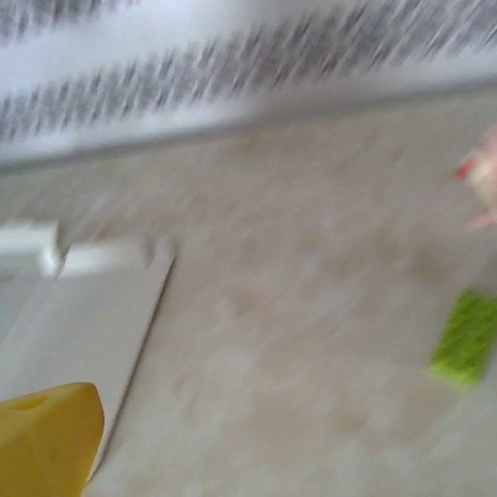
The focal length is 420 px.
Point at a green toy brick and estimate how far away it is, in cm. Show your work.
Pixel: (461, 353)
Opposite edges: (451, 381), (483, 295)
Span in the image = sqrt((483 - 451)^2 + (381 - 295)^2) = 92 px
Physical span: about 6.5 cm
Distance from the camera = focal length * physical span / span in the image = 420 * 6.5 / 92 = 29.7 cm
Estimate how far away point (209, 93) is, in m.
0.54
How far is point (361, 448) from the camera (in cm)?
27.2
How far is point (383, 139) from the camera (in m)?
0.44
